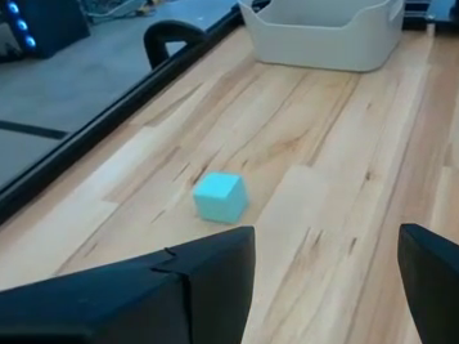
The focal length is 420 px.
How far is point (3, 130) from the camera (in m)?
2.22
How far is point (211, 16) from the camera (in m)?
3.16
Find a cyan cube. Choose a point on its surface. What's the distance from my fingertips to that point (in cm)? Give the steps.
Where the fingertips would meet: at (325, 244), depth ≈ 11.0 cm
Cyan cube: at (221, 197), depth ≈ 32.6 cm
Forward = object depth − fingertip depth = 32.6 − 11.0 = 21.6 cm
Right of the fingertips ≈ -6.1 cm
Down from the fingertips ≈ 0.1 cm
Total distance = √(forward² + right² + down²) = √(21.6² + (-6.1)² + 0.1²) = 22.4 cm
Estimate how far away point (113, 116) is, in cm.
48.3
